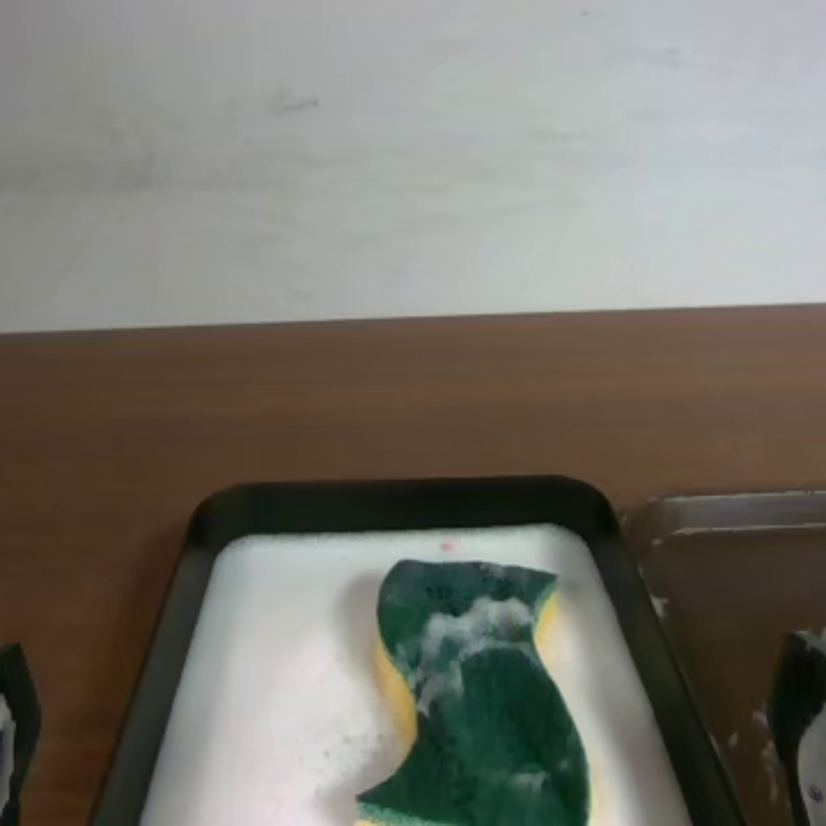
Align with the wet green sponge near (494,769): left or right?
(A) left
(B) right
(B) right

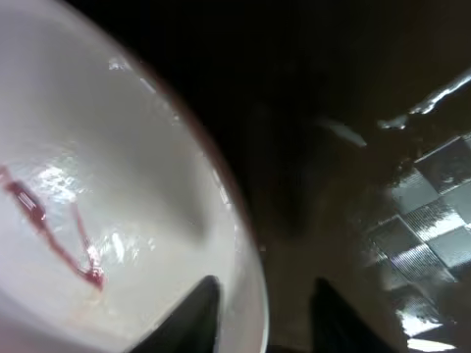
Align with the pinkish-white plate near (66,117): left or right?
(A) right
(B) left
(B) left

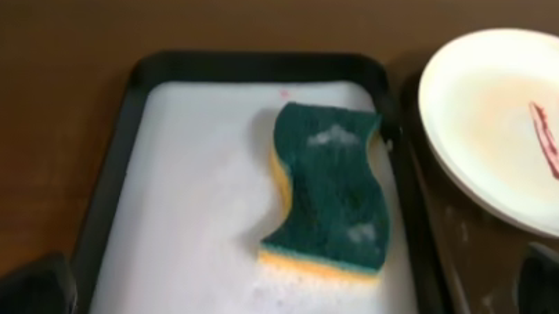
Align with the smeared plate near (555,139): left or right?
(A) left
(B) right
(B) right

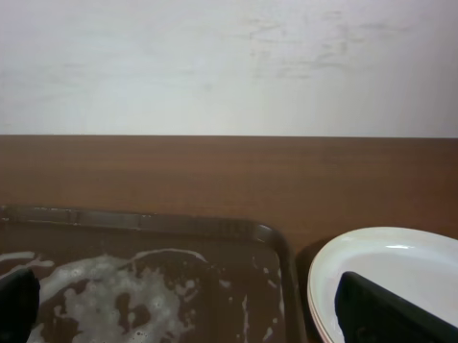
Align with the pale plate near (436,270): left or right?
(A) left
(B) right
(B) right

